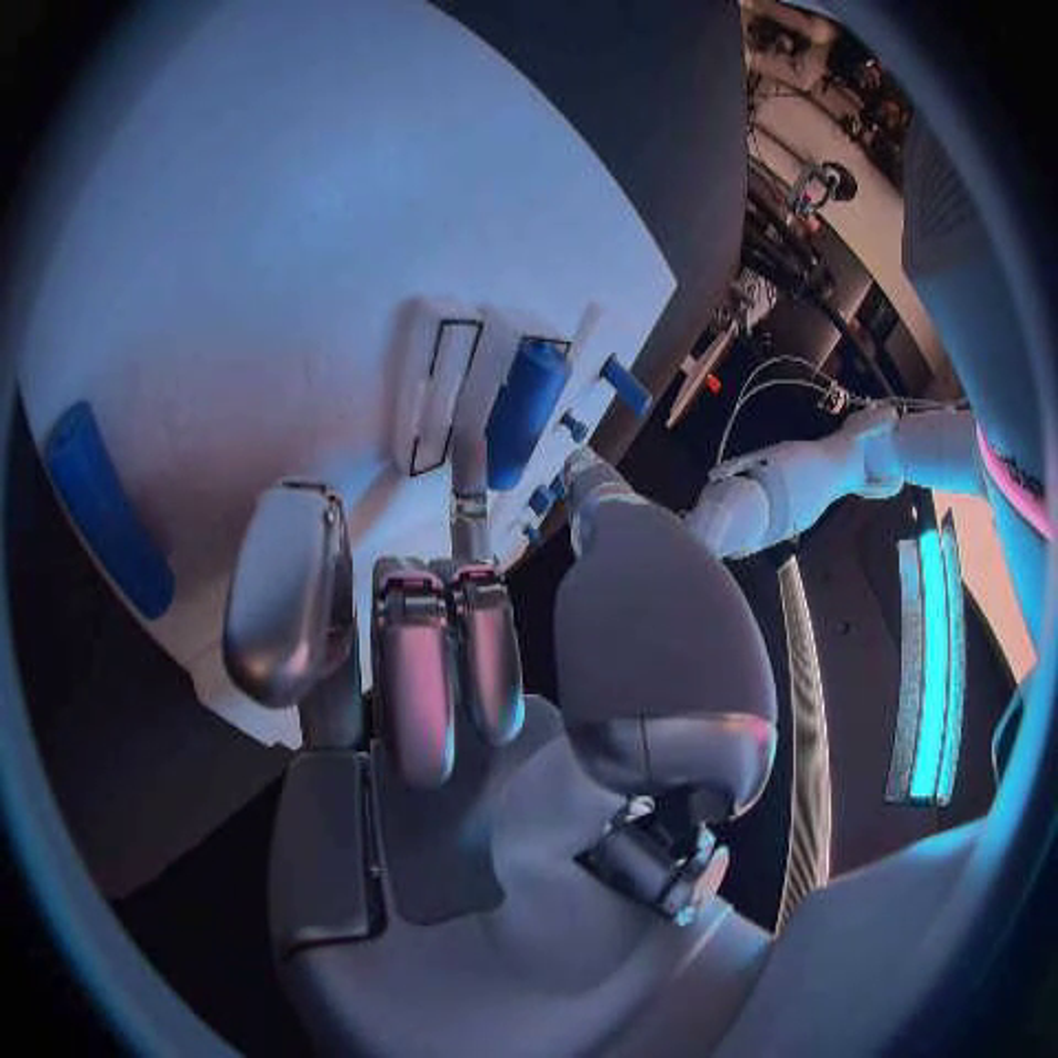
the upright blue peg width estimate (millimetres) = 25
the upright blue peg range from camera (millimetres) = 120
